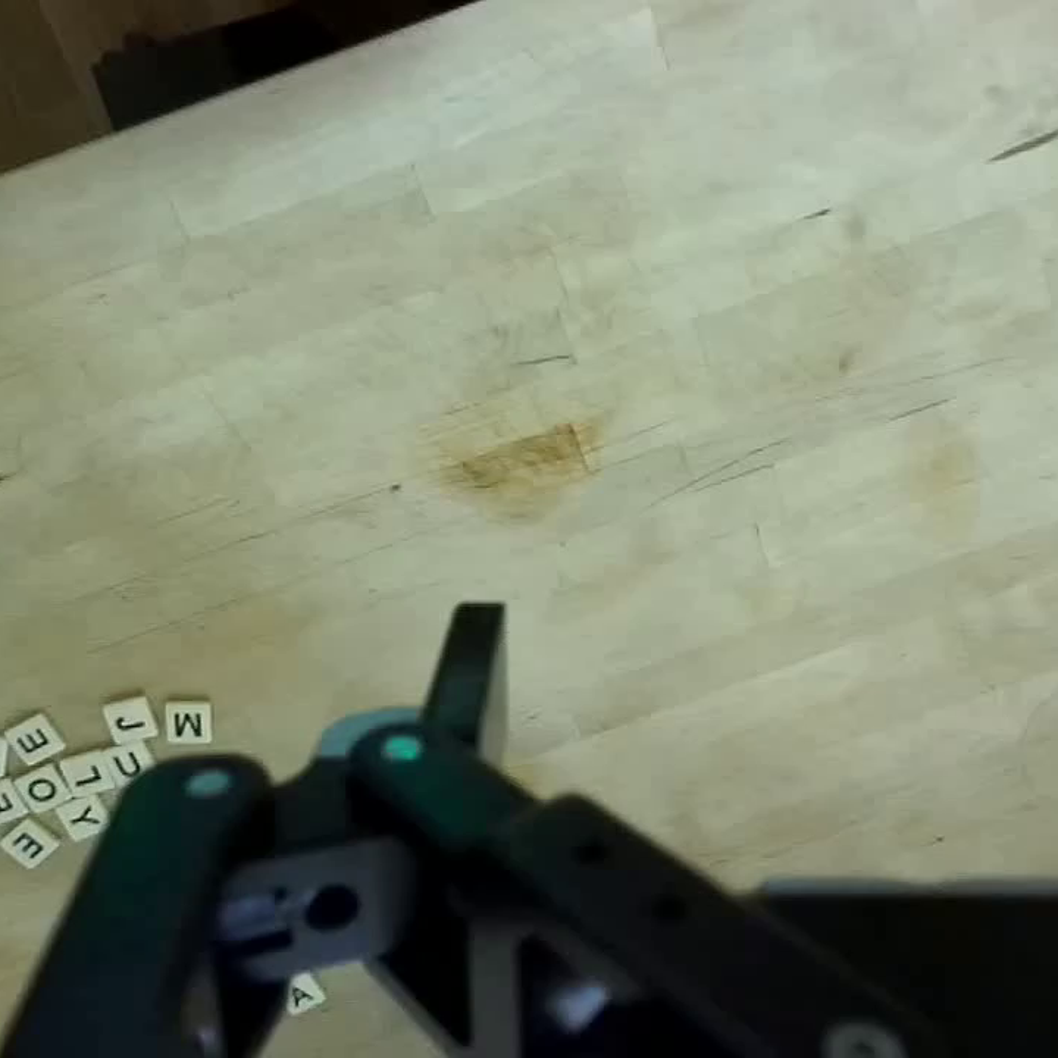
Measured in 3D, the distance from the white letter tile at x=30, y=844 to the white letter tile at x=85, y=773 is 1.8 inches.
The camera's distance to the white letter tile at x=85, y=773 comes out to 18.6 inches.
